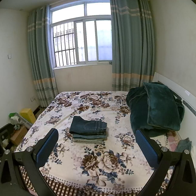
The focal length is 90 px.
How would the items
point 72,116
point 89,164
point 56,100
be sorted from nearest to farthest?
point 89,164
point 72,116
point 56,100

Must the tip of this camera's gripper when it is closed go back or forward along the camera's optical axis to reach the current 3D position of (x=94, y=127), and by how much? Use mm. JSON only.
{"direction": "forward", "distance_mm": 643}

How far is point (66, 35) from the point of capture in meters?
1.650

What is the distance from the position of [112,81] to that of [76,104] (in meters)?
0.888

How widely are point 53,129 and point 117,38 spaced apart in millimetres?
1756

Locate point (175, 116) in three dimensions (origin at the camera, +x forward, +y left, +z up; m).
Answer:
(0.639, -0.745, -0.171)

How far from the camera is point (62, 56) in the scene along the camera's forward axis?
1.904 metres

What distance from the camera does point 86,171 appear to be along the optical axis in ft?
1.729

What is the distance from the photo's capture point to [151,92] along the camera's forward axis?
883mm

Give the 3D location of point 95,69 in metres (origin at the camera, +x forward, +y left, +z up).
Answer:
(1.777, 0.058, 0.562)

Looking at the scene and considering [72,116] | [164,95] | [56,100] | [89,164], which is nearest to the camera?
[89,164]

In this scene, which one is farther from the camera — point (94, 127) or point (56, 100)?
point (56, 100)

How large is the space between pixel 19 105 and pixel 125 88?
231.8 cm

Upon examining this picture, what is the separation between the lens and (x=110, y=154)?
0.661 meters

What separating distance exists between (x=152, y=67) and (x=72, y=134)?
71.00 inches

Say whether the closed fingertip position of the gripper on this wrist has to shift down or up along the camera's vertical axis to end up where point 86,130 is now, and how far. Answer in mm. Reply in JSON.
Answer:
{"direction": "down", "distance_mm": 236}

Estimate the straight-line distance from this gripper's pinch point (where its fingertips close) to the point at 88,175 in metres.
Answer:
0.649

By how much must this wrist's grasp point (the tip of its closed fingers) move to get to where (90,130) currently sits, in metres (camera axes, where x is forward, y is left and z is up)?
(0.616, 0.063, -0.237)

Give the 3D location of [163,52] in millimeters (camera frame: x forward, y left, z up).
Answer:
(1152, -1137, 794)

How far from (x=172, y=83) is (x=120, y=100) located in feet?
2.900

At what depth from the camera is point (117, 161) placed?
59.8cm

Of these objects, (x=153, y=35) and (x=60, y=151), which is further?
(x=153, y=35)

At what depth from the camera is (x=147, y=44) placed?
135.9 cm

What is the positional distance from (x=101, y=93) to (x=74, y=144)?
3.518ft

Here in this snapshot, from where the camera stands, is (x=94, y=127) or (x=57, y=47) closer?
(x=94, y=127)

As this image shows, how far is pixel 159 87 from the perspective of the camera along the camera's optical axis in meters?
0.901

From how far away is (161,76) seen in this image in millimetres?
1295
